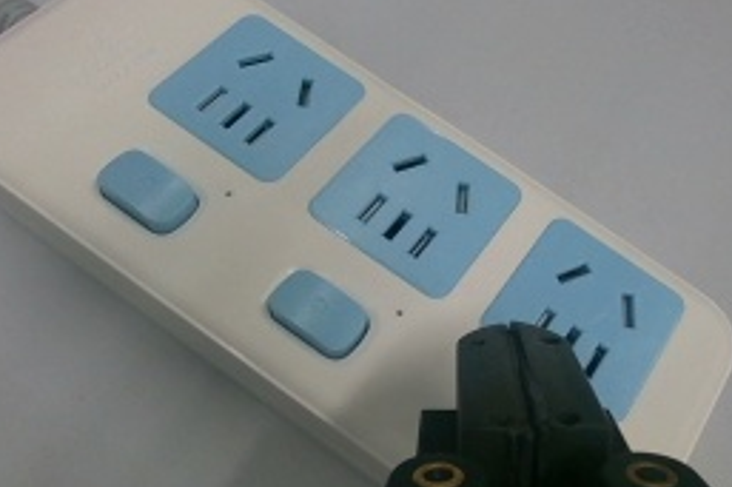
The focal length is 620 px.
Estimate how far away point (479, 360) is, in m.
0.093
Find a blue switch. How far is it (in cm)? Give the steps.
Position in the image: (323, 314)
Edges: (282, 285), (357, 342)
Apparent size = √((357 - 282)² + (342 - 285)²) = 94 px
Physical size ≈ 1.8 cm
Depth = focal length × physical size / apparent size = 620 × 1.8 / 94 = 11.9 cm
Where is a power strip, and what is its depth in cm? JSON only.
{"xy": [306, 223], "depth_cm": 12.5}
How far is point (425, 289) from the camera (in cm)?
12.5
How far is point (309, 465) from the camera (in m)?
0.136
